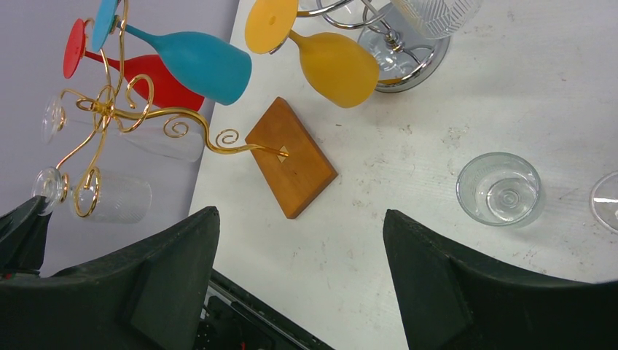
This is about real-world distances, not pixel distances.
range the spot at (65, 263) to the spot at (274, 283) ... 0.44 metres
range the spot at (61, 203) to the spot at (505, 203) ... 0.47 metres
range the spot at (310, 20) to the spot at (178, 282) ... 0.63 metres
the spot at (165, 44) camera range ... 0.37 metres
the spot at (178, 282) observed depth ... 0.10 metres
